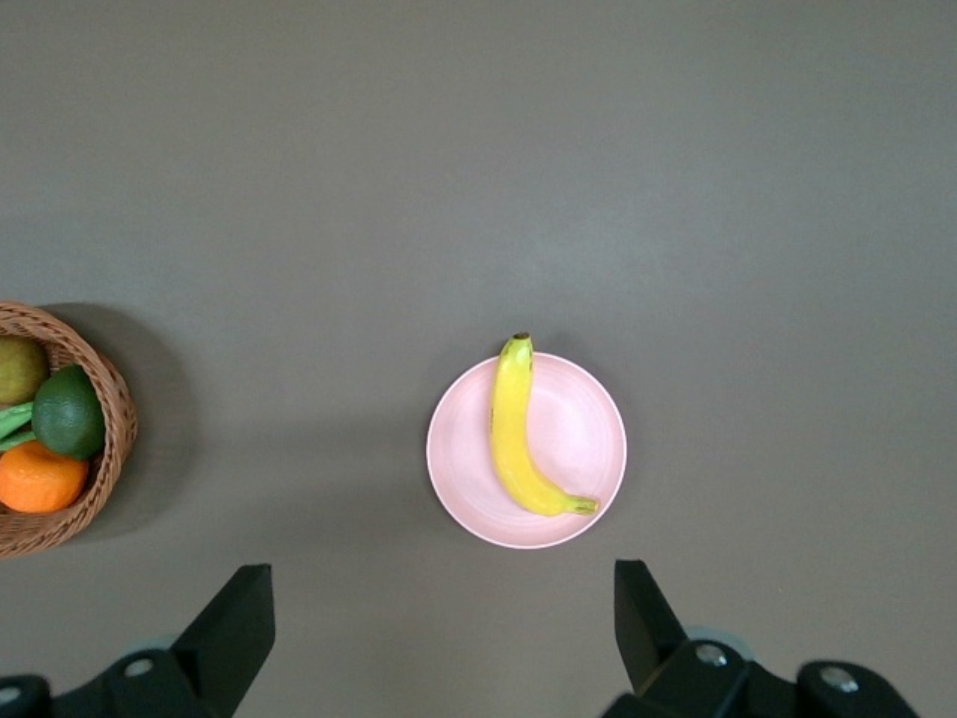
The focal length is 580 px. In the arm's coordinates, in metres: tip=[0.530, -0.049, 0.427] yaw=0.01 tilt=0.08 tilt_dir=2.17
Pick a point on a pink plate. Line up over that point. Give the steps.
Pink plate: pixel (576, 430)
Spot straight below the gripper: (486, 399)
Gap right in the image ≈ 0.091 m
Gap up in the image ≈ -0.033 m
Image right, in the arm's axes = (cos(yaw), sin(yaw)) = (cos(0.01), sin(0.01)) = (1.000, 0.010)
Image up, in the arm's axes = (-sin(yaw), cos(yaw)) = (-0.010, 1.000)
Move = gap right × image right + gap up × image up = 0.091 × (1.000, 0.010) + (-0.033) × (-0.010, 1.000) = (0.091, -0.032) m
Goal = tip + move = (0.530, -0.049) + (0.091, -0.032) = (0.621, -0.081) m
Distance to move = √(0.091² + (-0.032)²) = 0.096 m
Lined up to begin with (within 0.02 m)? 0.096 ≥ 0.02, so no
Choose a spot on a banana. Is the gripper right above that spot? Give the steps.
Banana: pixel (524, 479)
Spot straight below the gripper: (486, 399)
Gap right in the image ≈ 0.036 m
Gap up in the image ≈ -0.076 m
Image right, in the arm's axes = (cos(yaw), sin(yaw)) = (cos(0.01), sin(0.01)) = (1.000, 0.010)
Image up, in the arm's axes = (-sin(yaw), cos(yaw)) = (-0.010, 1.000)
Move = gap right × image right + gap up × image up = 0.036 × (1.000, 0.010) + (-0.076) × (-0.010, 1.000) = (0.037, -0.076) m
Goal = tip + move = (0.530, -0.049) + (0.037, -0.076) = (0.567, -0.125) m
Distance to move = √(0.037² + (-0.076)²) = 0.085 m
Lined up (within 0.02 m)? 0.085 ≥ 0.02, so no
